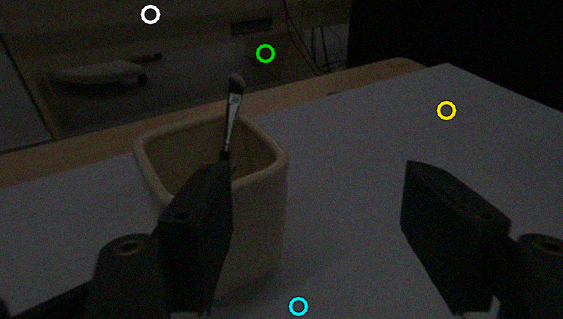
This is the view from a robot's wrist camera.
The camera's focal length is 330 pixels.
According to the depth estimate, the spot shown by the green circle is 1952 mm from the camera.
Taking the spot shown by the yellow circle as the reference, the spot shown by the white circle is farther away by 768 mm.
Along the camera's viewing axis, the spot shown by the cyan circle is 233 mm out.
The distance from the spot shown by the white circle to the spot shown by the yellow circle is 1172 mm.
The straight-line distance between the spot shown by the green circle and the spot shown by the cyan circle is 1876 mm.
